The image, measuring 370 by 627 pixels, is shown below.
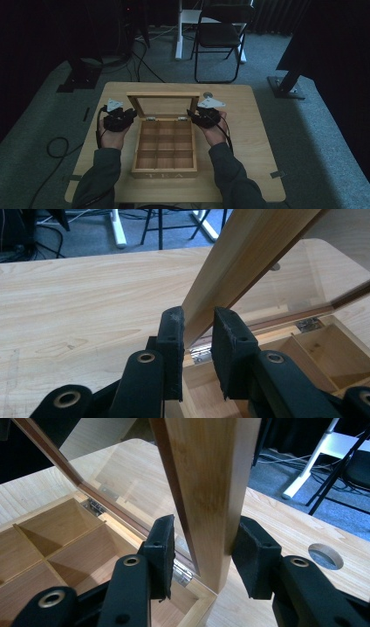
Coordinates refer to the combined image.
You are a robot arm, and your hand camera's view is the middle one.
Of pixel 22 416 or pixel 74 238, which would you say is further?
pixel 74 238

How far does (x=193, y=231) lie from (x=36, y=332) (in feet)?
5.511

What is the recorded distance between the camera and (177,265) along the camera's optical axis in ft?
1.392

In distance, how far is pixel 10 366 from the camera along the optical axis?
0.240 m

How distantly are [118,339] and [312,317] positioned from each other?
0.250 meters

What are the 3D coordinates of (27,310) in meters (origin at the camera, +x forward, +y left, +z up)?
(0.296, 0.229, 0.004)

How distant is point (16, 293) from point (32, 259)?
1224 millimetres

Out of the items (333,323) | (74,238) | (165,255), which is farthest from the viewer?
(74,238)

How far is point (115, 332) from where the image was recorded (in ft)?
0.961

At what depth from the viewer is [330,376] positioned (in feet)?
0.898

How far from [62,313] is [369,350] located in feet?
1.292

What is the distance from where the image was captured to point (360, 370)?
0.242 m

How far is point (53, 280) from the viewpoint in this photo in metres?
0.345

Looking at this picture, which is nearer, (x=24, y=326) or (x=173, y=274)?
(x=24, y=326)

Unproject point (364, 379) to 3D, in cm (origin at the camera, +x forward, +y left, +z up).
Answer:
(22.7, -19.0, -7.0)

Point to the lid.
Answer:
(243, 259)

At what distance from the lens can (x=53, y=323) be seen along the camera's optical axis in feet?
0.946

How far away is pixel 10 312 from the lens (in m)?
0.289
